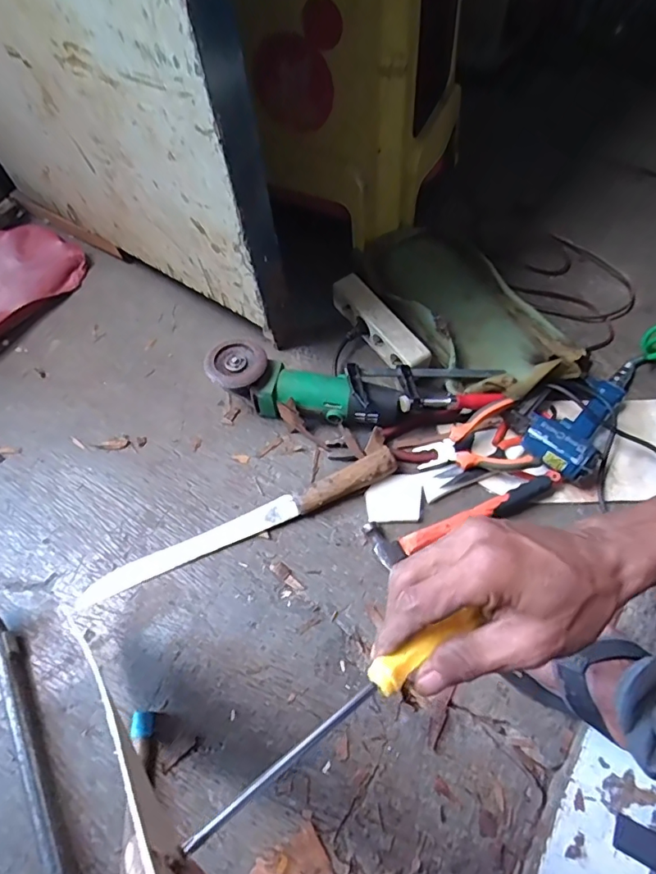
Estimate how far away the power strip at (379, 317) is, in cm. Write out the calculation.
Edge pixels: (335, 282), (418, 367)
True span ≈ 18.4 cm
Span in the image = sqrt((418 - 335)^2 + (367 - 282)^2) = 119 px
Focal length ≈ 510 px
Depth = focal length * true span / span in the image = 510 * 18.4 / 119 = 78.9 cm
